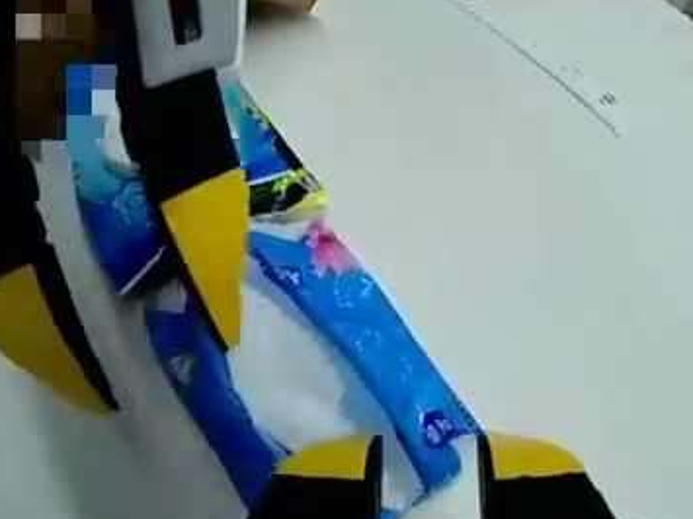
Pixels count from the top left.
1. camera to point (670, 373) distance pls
about 18 centimetres
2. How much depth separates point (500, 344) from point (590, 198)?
about 5 centimetres
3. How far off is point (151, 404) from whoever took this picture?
about 18 centimetres
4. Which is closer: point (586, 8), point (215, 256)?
point (215, 256)
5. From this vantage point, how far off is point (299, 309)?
about 15 centimetres
